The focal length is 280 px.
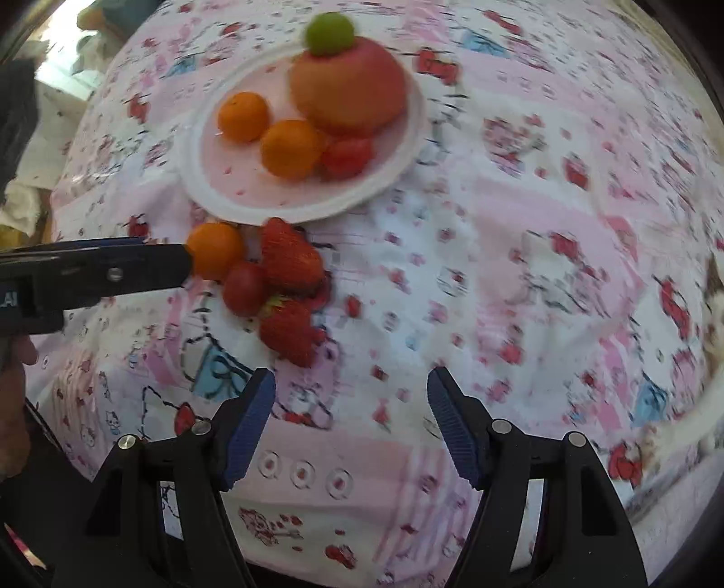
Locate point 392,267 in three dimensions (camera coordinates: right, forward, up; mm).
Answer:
(25, 168, 20)

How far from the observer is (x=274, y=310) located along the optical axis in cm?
14.4

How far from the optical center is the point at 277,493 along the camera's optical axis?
0.142 metres

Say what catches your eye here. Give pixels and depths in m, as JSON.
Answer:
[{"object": "loose mandarin", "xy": [215, 251], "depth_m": 0.154}]

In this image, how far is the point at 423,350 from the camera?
0.511 ft

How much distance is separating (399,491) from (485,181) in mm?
201

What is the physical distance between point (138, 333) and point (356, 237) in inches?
7.24

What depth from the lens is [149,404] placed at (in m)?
0.160

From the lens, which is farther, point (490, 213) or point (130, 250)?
point (490, 213)

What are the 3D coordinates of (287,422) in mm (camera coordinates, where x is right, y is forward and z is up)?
(-39, 157, -75)

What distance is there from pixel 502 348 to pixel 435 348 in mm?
40

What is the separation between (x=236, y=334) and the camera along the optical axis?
0.165 m

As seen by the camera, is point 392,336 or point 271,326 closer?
point 271,326

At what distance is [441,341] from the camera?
15.4 cm

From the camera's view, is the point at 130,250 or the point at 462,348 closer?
the point at 130,250

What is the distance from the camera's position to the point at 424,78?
167mm

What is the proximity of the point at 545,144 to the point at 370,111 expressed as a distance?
13.6 centimetres

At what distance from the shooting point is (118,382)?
0.509 ft
